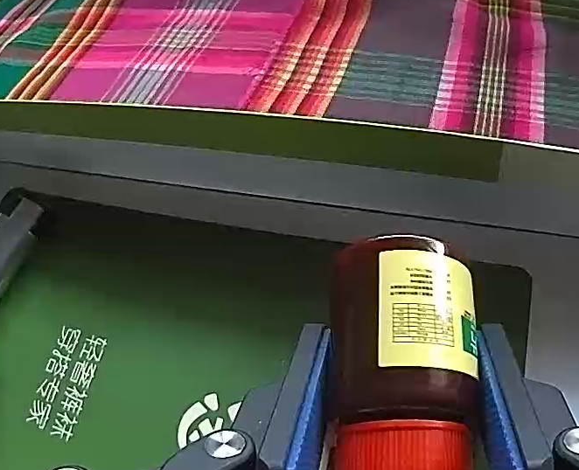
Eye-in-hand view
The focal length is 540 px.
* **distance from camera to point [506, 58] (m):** 0.188
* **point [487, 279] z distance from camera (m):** 0.133
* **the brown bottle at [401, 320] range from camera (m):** 0.098
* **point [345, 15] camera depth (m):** 0.218
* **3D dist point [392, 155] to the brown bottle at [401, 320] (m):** 0.048
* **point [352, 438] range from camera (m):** 0.094
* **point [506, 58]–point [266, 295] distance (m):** 0.130
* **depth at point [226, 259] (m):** 0.154
